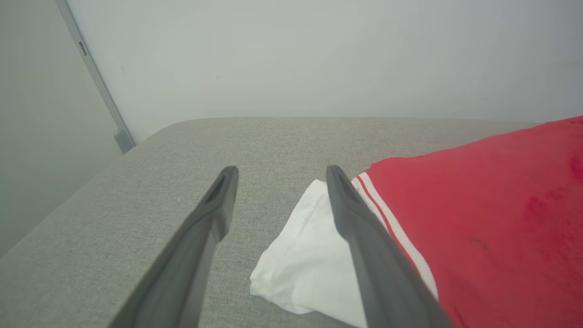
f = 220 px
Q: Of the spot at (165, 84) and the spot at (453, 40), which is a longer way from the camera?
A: The spot at (165, 84).
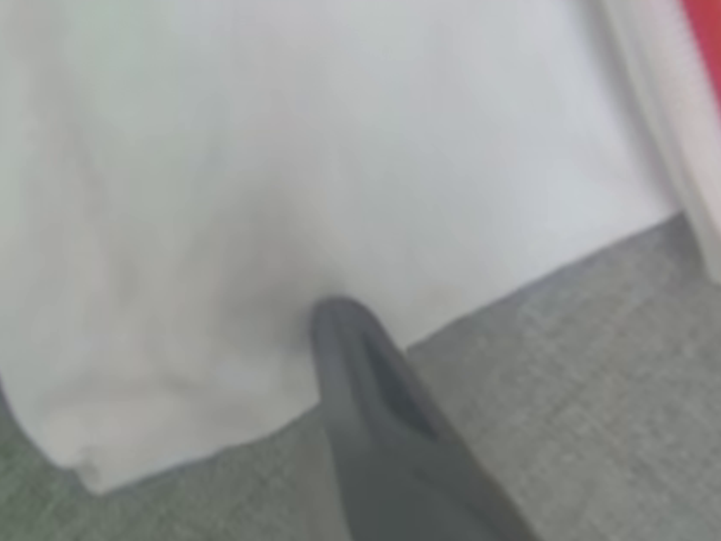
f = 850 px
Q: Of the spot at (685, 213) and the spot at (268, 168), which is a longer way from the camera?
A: The spot at (685, 213).
